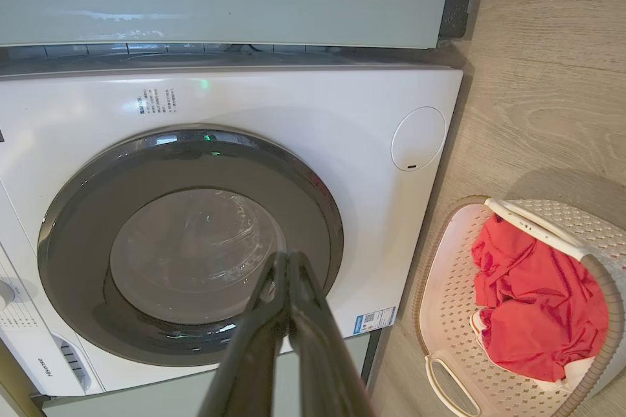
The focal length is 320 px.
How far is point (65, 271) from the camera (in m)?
0.46
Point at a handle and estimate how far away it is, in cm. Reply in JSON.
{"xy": [526, 219], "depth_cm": 30.8}
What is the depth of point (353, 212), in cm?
58.2
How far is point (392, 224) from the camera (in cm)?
62.7
